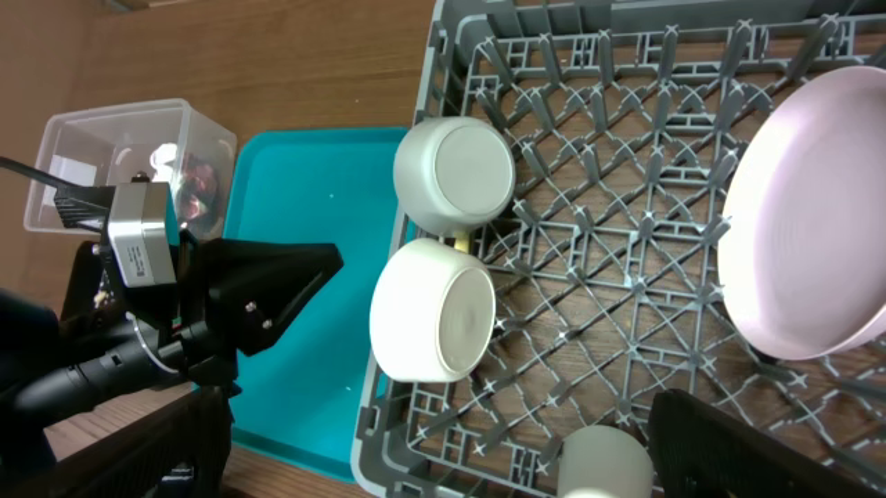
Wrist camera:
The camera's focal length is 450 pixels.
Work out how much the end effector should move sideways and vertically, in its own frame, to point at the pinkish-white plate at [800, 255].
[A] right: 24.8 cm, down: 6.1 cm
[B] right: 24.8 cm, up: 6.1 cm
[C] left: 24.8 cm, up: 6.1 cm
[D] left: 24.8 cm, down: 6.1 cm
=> A
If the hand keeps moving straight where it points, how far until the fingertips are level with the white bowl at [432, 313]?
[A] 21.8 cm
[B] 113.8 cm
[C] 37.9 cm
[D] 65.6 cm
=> A
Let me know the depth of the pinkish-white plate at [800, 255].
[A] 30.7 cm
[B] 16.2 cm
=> A
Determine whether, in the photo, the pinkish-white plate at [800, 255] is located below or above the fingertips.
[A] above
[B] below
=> A
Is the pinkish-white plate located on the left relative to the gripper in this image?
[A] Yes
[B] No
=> B
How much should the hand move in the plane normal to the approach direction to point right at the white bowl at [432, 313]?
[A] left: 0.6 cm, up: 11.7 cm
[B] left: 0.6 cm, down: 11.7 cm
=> B
